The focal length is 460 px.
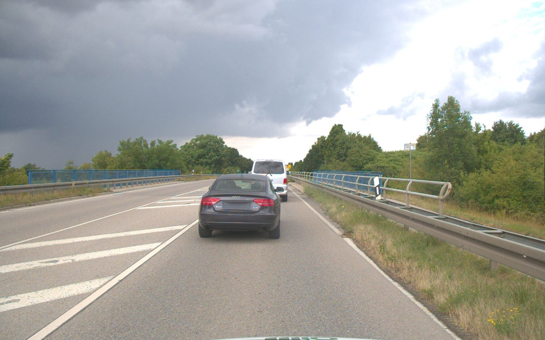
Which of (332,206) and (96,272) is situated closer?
(96,272)

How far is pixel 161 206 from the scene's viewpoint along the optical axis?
18441 millimetres

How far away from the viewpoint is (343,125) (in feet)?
212

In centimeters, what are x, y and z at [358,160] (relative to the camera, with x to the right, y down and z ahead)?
(1008, -81, 5633)

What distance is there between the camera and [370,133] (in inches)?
3024

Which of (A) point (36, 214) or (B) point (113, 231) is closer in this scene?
(B) point (113, 231)

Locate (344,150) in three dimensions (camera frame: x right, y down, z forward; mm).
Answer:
(9071, -2236, 61891)

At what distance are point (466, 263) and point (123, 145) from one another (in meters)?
51.2

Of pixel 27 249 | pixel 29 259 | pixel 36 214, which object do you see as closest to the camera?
pixel 29 259

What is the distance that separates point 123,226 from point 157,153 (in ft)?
143

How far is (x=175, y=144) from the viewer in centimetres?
5842

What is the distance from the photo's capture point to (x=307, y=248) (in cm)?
920

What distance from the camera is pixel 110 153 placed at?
2104 inches

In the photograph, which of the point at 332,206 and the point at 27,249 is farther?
the point at 332,206

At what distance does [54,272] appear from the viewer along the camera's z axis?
658 centimetres

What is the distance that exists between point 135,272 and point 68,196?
55.5 feet

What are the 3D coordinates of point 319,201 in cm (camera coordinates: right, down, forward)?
(188, 143, 2020)

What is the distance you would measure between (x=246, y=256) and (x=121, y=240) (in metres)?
3.15

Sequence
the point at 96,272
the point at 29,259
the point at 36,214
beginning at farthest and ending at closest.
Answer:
1. the point at 36,214
2. the point at 29,259
3. the point at 96,272

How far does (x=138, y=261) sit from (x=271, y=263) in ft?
7.20

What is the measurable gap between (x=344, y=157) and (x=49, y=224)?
165 ft

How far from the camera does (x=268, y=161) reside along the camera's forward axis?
21.8m

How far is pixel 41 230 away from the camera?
1105cm
